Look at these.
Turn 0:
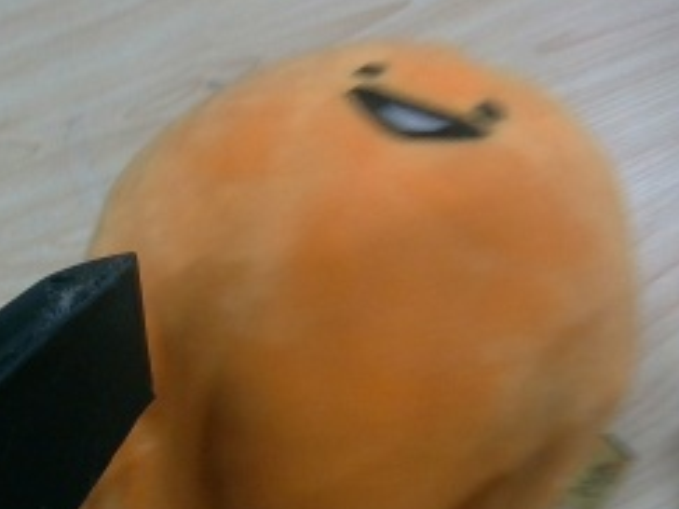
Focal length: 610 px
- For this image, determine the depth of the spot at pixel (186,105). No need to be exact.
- Looking through the camera, the spot at pixel (186,105) is about 27 cm away.
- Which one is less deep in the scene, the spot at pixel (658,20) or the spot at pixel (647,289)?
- Between the spot at pixel (658,20) and the spot at pixel (647,289), the one closer to the camera is the spot at pixel (647,289).
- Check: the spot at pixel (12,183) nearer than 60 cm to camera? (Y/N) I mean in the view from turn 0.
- Y
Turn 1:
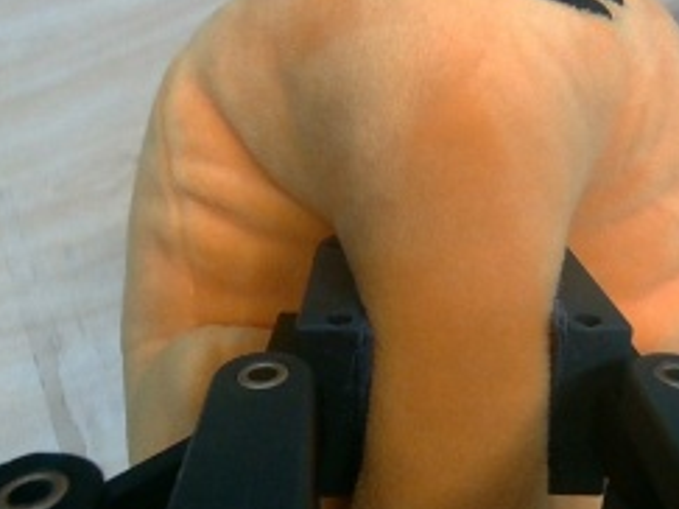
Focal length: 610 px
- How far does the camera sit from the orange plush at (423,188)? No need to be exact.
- The distance from the camera to the orange plush at (423,188) is 8 cm.
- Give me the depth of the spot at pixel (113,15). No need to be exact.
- Measured from the camera, the spot at pixel (113,15) is 34 cm away.
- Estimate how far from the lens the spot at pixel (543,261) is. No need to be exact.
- Along the camera's viewing axis, the spot at pixel (543,261) is 8 cm out.
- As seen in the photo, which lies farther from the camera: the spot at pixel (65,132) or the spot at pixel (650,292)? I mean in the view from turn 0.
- Of the spot at pixel (65,132) and the spot at pixel (650,292), the one sitting further away is the spot at pixel (65,132).
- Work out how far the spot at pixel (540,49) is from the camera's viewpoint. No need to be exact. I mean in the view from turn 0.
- The spot at pixel (540,49) has a depth from the camera of 25 cm.
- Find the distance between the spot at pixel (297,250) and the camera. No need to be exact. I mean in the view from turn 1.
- The camera is separated from the spot at pixel (297,250) by 12 cm.
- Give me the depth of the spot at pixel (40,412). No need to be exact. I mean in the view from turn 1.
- The scene depth at the spot at pixel (40,412) is 24 cm.
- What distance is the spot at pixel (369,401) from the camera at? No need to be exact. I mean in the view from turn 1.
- The distance from the camera to the spot at pixel (369,401) comes out to 8 cm.
